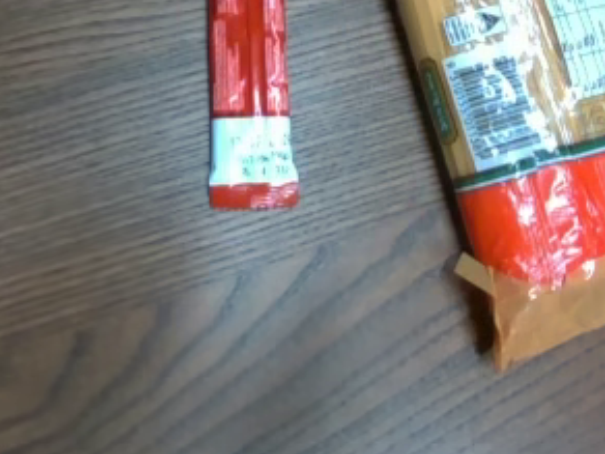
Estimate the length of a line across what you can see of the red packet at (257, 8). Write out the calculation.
True size ~ 2.8 cm
Endpoints: (209, 10), (284, 8)
Size in the image = sqrt((284 - 209)**2 + (10 - 8)**2) = 75 px
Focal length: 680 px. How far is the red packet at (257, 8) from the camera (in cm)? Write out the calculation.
Distance from the camera = focal length * true size / size in the image = 680 * 2.8 / 75 = 25.4 cm
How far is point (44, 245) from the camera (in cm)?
24.3
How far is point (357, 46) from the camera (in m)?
0.269
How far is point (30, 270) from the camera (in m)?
0.241
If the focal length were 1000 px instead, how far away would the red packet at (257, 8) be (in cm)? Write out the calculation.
Distance from the camera = focal length * true size / size in the image = 1000 * 2.8 / 75 = 37.3 cm
